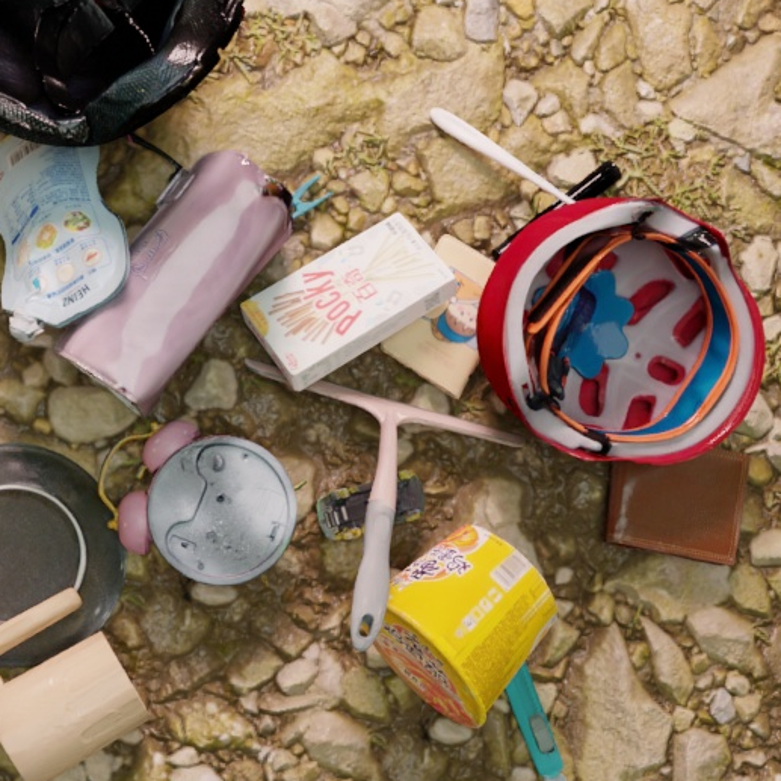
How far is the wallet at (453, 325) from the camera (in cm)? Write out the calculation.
Endpoints: (483, 255), (418, 375)
True size ≈ 11.4 cm
Apparent size = √((483 - 418)² + (375 - 255)²) = 136 px
Focal length ≈ 1390 px
Distance = focal length · true size / apparent size = 1390 · 11.4 / 136 = 116.5 cm
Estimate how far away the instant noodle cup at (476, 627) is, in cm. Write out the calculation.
Endpoints: (511, 544), (413, 688)
True size ≈ 13.9 cm
Apparent size = √((511 - 413)² + (688 - 544)²) = 174 px
Distance = focal length · true size / apparent size = 1390 · 13.9 / 174 = 111.0 cm
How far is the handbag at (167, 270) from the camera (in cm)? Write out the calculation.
Endpoints: (259, 167), (94, 381)
True size ≈ 20.4 cm
Apparent size = √((259 - 94)² + (381 - 167)²) = 270 px
Distance = focal length · true size / apparent size = 1390 · 20.4 / 270 = 105.0 cm
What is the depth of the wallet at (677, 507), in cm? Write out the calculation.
Endpoints: (606, 507), (742, 507)
True size ≈ 11.7 cm
Apparent size = 742 - 606 = 136 px
Distance = focal length · true size / apparent size = 1390 · 11.7 / 136 = 119.6 cm
